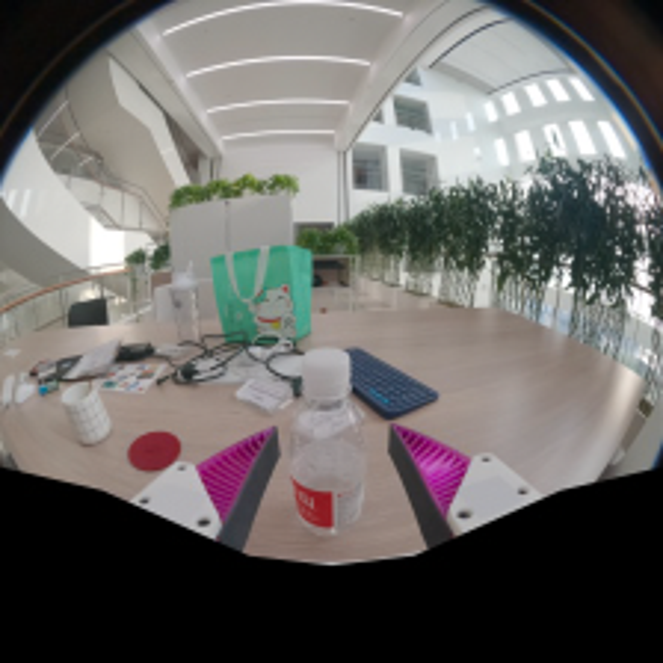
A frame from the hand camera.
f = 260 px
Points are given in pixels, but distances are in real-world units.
How far are the spot at (406,152) and the spot at (190,330) from each other? ~6911 millimetres
If you measured from the camera, would the wooden table at (504,371) or the red disc at (155,451) be closer? Looks like the red disc.
Nearer to camera: the spot at (392,377), or the green bag at (261,288)? Going with the spot at (392,377).
How much distance separates the camera from the spot at (131,253)? Its depth is about 2525 millimetres.
Identify the one closer to the camera: the spot at (190,330) or the spot at (415,152). The spot at (190,330) is the nearer one.
What distance separates the spot at (220,208) from the camera? 2576 millimetres.
Does the spot at (406,152) sit beyond the 9000 millimetres mark from the camera? (Y/N) N
